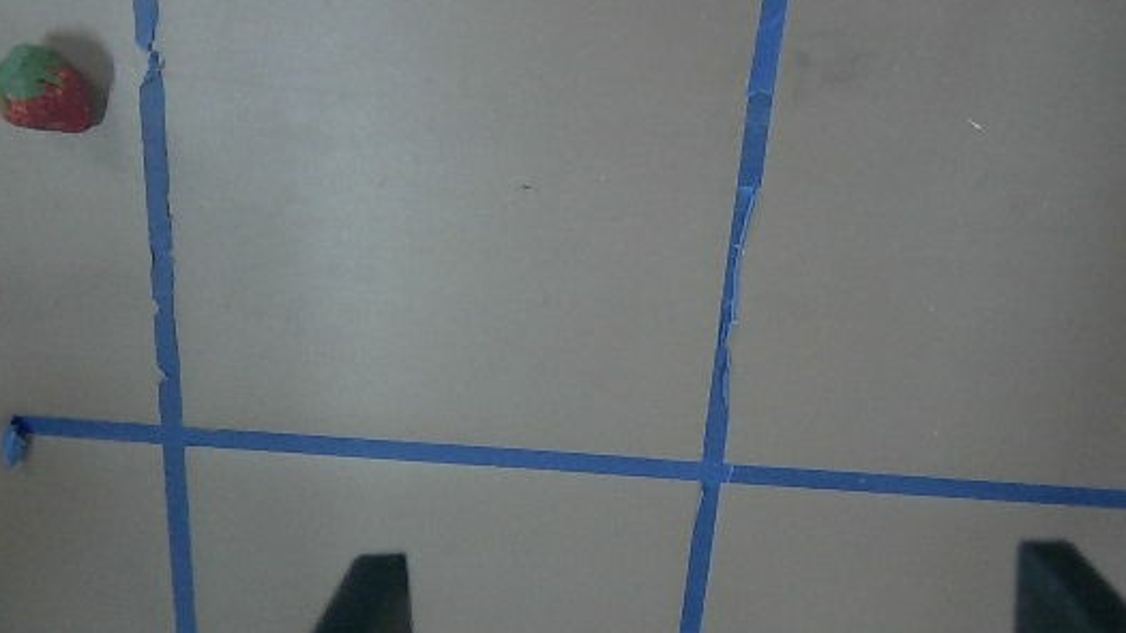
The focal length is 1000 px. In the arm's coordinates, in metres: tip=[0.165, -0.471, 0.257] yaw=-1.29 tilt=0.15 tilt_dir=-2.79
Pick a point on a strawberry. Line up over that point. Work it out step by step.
Strawberry: pixel (39, 91)
Spot straight below the gripper: (659, 195)
Offset right in the image ≈ -0.229 m
Offset up in the image ≈ 0.053 m
Image right, in the arm's axes = (cos(yaw), sin(yaw)) = (cos(-1.29), sin(-1.29)) = (0.277, -0.961)
Image up, in the arm's axes = (-sin(yaw), cos(yaw)) = (0.961, 0.277)
Move = offset right × image right + offset up × image up = -0.229 × (0.277, -0.961) + 0.053 × (0.961, 0.277) = (-0.013, 0.235) m
New position = tip + move = (0.165, -0.471) + (-0.013, 0.235) = (0.152, -0.236) m
Length of the move = √((-0.013)² + 0.235²) = 0.235 m
Already lined up (within 0.02 m)? 0.235 ≥ 0.02, so no
